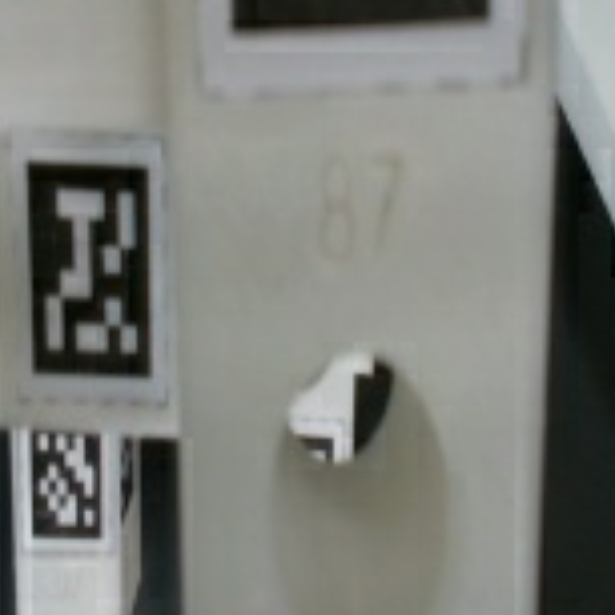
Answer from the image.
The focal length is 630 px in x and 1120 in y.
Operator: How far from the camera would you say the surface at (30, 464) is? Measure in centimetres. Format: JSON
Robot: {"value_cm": 18}
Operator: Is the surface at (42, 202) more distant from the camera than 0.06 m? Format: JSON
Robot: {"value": true}
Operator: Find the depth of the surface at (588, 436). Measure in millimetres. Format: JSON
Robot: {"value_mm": 210}
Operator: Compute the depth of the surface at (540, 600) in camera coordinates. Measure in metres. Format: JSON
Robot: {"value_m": 0.22}
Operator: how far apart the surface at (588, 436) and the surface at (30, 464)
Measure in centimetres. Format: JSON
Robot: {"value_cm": 17}
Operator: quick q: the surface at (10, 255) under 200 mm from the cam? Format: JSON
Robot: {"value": true}
